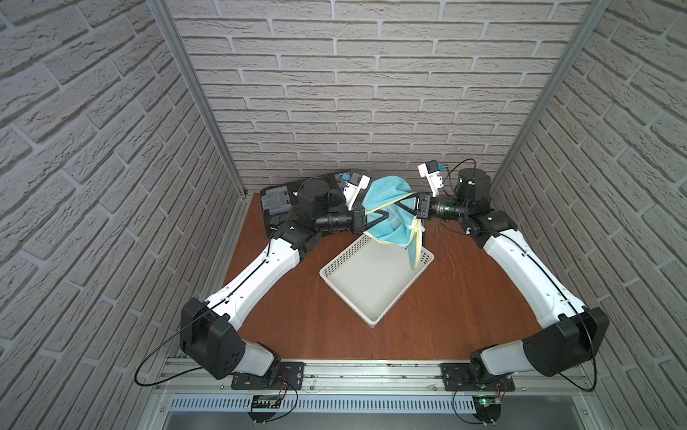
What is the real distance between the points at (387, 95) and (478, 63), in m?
0.302
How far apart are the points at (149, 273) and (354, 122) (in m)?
0.812
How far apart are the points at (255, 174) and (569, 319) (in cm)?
116.7
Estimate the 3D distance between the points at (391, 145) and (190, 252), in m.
0.844
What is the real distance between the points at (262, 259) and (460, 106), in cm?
86.9
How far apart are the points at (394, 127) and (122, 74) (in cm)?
80.9
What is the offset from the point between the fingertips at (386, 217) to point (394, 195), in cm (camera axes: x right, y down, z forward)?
1.9, -5.5, -0.1
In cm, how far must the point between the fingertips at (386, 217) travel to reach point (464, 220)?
18.4
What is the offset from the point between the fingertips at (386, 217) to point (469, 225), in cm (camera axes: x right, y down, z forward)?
16.2, 1.7, -10.6
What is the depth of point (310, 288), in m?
0.928
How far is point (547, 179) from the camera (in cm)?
90.1
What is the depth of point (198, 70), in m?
0.849
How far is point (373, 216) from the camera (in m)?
0.657
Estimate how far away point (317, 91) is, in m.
0.902
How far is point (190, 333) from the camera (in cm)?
42.1
